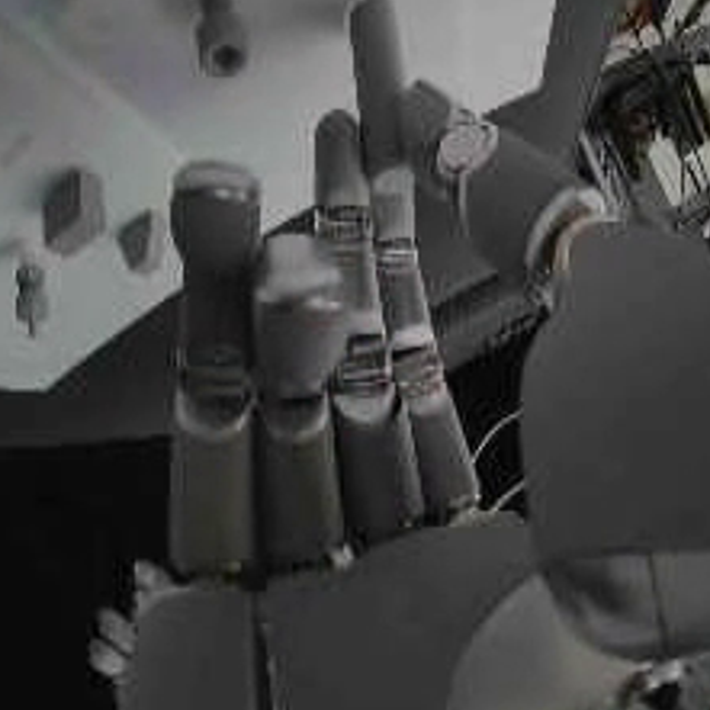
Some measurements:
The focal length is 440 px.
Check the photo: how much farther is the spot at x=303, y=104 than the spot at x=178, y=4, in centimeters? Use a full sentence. Taking the spot at x=178, y=4 as the reference, the spot at x=303, y=104 is farther away by 5.8cm.
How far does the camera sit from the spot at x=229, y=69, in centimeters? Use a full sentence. Looking through the camera, the spot at x=229, y=69 is about 10.3cm away.
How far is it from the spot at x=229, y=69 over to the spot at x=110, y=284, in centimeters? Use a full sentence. The 3D distance between the spot at x=229, y=69 and the spot at x=110, y=284 comes to 16.1cm.
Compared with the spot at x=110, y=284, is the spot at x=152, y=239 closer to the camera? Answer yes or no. Yes
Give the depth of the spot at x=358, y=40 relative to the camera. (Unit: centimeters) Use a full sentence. Seen from the camera, the spot at x=358, y=40 lies at a depth of 11.7cm.
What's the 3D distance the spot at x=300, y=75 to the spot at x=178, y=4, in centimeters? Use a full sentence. The vector from the spot at x=300, y=75 to the spot at x=178, y=4 has a length of 5.3cm.
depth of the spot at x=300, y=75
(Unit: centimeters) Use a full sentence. Seen from the camera, the spot at x=300, y=75 lies at a depth of 14.6cm.
